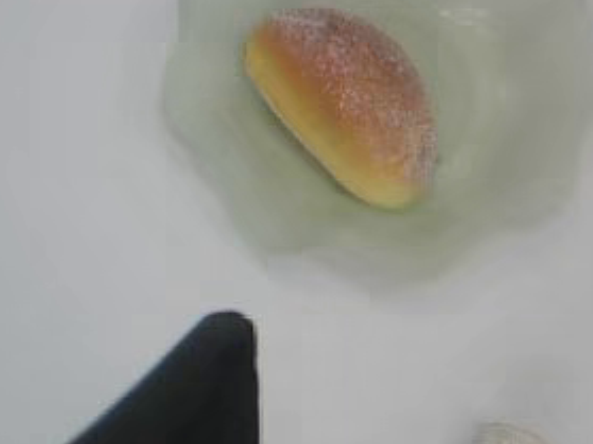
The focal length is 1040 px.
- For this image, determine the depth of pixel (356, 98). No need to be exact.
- Its depth is about 19 in.
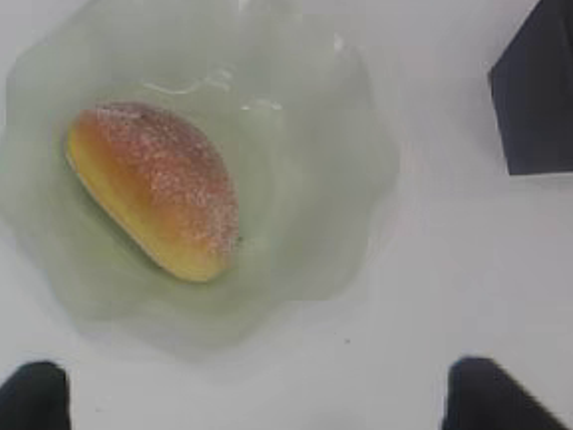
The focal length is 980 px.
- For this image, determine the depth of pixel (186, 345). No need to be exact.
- Its depth is about 21 in.
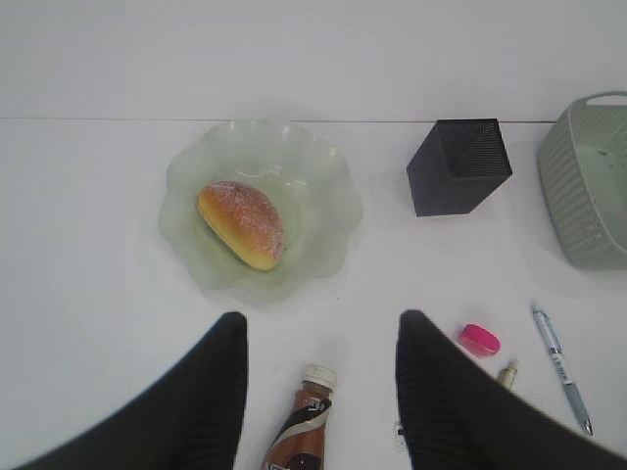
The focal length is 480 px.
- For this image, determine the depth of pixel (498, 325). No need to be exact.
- Its depth is about 22 in.
